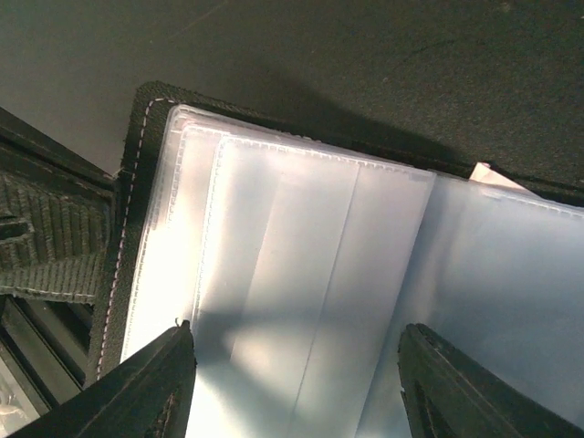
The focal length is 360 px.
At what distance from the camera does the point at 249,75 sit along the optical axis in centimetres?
13.0

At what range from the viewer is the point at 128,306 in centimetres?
9.6

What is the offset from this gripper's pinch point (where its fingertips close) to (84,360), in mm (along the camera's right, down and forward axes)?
(-107, 39, 85)

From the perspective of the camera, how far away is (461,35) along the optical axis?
3.75 inches

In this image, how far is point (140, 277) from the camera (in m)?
0.095

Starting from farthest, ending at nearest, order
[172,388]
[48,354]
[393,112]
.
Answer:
[48,354]
[393,112]
[172,388]

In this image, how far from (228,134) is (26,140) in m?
0.043

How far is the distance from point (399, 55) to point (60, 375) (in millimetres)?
223

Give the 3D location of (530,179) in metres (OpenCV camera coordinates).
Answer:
(0.060, -0.010, 0.088)

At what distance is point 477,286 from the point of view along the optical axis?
0.283ft

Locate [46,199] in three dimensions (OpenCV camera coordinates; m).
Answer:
(-0.050, -0.004, 0.073)

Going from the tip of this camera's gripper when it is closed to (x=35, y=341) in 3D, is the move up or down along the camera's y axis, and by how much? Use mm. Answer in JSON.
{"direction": "down", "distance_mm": 37}

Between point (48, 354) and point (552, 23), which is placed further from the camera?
point (48, 354)

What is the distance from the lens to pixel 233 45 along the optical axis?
0.440ft

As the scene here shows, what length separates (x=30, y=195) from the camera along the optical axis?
0.071 m

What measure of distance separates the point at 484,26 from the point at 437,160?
0.036 metres

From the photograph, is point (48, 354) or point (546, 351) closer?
point (546, 351)

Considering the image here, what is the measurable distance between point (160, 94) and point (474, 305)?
0.307 feet

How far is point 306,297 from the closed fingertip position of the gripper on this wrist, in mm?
14

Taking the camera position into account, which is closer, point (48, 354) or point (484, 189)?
point (484, 189)

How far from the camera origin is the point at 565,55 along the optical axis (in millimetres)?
84

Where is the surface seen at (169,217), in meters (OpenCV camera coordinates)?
(-0.031, -0.001, 0.094)

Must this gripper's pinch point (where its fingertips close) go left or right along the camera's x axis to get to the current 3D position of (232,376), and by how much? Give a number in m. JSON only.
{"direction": "left", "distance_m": 0.018}

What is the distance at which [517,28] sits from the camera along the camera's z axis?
0.089 meters

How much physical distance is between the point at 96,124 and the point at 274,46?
0.349 ft

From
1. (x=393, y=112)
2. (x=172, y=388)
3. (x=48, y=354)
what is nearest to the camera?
(x=172, y=388)

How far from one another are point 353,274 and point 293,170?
3.0cm
